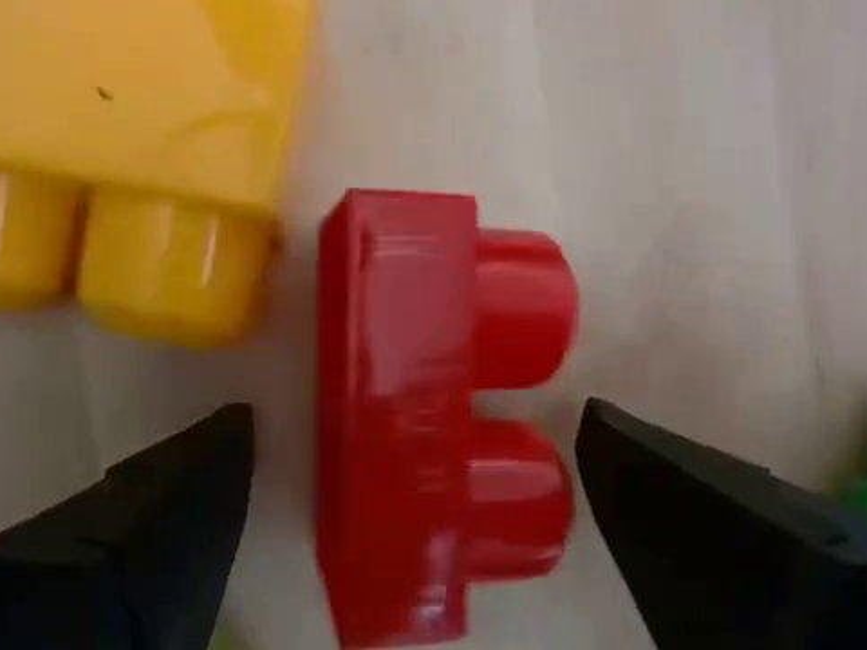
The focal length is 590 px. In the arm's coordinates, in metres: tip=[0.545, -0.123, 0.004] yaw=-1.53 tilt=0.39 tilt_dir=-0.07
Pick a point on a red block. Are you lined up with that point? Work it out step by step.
Red block: at (445, 295)
Going straight down, the gripper lands at: (415, 426)
Offset right in the picture: about 0.000 m
Offset up in the picture: about 0.022 m
Picture right, in the arm's axes = (cos(yaw), sin(yaw)) = (cos(-1.53), sin(-1.53)) = (0.041, -0.999)
Picture up, in the arm's axes = (-sin(yaw), cos(yaw)) = (0.999, 0.041)
Move = offset right * picture right + offset up * picture up = 0.000 * (0.041, -0.999) + 0.022 * (0.999, 0.041) = (0.022, 0.001) m
Target = tip + move = (0.545, -0.123) + (0.022, 0.001) = (0.567, -0.122) m
Length of the move = sqrt(0.022^2 + 0.001^2) = 0.022 m
Lined up (within 0.02 m)? 0.022 >= 0.02, so no
